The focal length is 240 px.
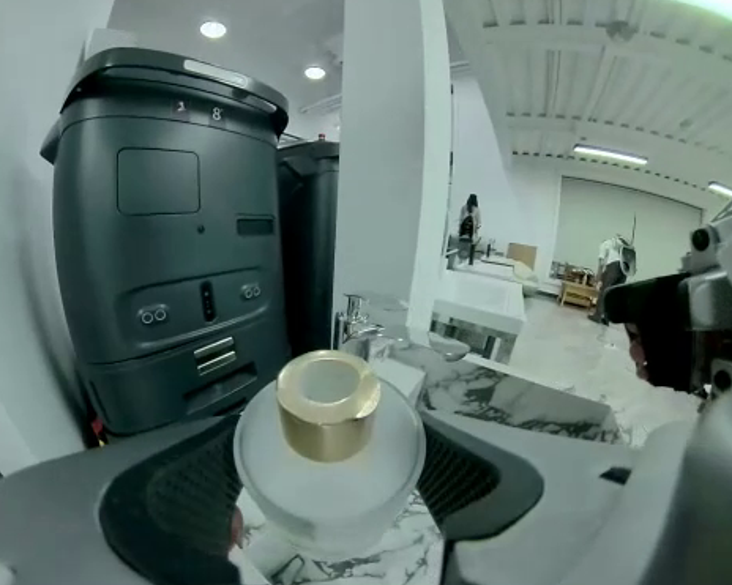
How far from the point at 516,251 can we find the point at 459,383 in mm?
6336

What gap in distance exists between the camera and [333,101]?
5213 millimetres

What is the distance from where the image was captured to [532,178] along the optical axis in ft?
16.712

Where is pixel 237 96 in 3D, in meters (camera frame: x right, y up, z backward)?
(-0.265, 0.436, -0.391)

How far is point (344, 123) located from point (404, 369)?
632 millimetres

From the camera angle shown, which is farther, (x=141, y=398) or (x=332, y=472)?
(x=141, y=398)

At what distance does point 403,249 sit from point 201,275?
1.484ft

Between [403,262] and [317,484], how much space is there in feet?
1.730

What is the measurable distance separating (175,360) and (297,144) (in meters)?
0.855

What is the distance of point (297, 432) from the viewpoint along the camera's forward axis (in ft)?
0.202

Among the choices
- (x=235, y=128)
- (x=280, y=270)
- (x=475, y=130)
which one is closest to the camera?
(x=235, y=128)

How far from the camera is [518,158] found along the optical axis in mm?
5078

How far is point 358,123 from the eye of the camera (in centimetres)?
55.0

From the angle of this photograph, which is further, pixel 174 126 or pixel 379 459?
pixel 174 126

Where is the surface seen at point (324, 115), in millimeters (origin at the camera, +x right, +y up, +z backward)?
(-1003, 4832, -5604)

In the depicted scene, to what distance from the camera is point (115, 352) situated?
0.298m

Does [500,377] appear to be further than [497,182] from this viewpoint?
No

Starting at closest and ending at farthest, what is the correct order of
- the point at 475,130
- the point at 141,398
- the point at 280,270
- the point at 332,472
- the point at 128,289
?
the point at 332,472 < the point at 128,289 < the point at 141,398 < the point at 280,270 < the point at 475,130

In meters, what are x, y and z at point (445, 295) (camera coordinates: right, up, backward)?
(0.291, -0.010, -0.863)

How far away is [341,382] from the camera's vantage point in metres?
0.069

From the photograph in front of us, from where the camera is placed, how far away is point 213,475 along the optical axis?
59 millimetres

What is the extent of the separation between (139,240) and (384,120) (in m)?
0.586

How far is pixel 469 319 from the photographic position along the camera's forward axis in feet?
2.433
